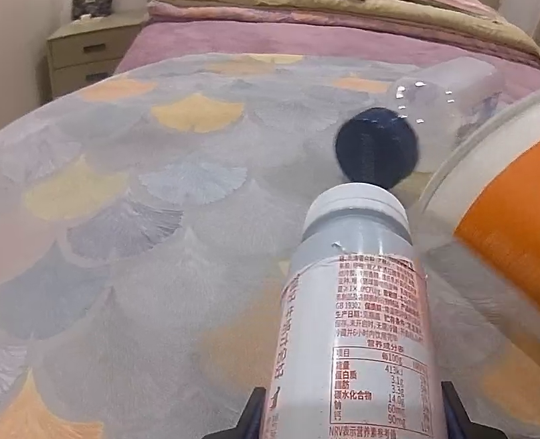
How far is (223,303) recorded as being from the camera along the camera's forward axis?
6.08 inches

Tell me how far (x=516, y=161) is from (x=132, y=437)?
15.3 cm

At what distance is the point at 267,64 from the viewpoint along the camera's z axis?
0.347 m

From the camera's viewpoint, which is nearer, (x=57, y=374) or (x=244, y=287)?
(x=57, y=374)

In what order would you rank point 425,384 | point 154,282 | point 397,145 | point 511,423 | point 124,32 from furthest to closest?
1. point 124,32
2. point 397,145
3. point 154,282
4. point 511,423
5. point 425,384

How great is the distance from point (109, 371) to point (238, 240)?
78 millimetres

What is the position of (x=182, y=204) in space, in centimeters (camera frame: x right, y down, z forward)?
(-4.2, -0.8, 19.7)

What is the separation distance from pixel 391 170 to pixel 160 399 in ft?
0.460

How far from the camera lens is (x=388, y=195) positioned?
0.142 m

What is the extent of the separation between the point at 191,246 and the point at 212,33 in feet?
3.791

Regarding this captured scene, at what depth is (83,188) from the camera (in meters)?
0.204

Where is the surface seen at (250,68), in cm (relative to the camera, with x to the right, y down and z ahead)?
(-2.1, -12.8, 33.5)

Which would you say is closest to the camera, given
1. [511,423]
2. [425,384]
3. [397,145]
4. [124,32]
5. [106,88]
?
[425,384]

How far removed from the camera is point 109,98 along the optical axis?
282 millimetres

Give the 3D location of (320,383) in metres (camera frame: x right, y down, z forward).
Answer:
(0.011, 0.036, 0.086)

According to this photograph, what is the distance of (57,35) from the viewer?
1641 millimetres

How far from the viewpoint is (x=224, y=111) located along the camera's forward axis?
0.268m

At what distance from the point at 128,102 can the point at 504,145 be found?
242 millimetres

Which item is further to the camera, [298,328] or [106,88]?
[106,88]

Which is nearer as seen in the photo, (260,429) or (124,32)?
(260,429)

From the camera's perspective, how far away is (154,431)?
115 mm

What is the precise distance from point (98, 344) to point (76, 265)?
0.043 metres

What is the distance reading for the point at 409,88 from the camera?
22.5 centimetres
